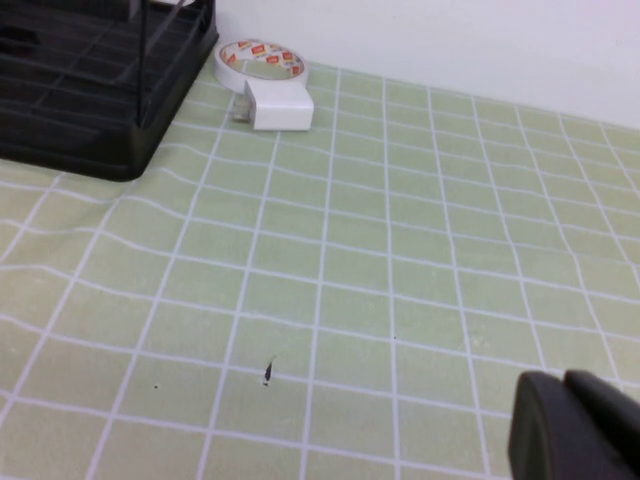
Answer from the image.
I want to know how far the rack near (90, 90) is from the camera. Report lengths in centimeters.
Around 44.0 cm.
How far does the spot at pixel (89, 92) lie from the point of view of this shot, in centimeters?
Around 43.9 cm.
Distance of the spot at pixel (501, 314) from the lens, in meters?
Around 0.420 m.
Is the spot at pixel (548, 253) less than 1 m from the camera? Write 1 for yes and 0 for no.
1
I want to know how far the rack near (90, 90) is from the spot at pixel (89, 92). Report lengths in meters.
Around 0.002 m.
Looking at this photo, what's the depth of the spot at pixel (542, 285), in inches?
Around 17.8 in.
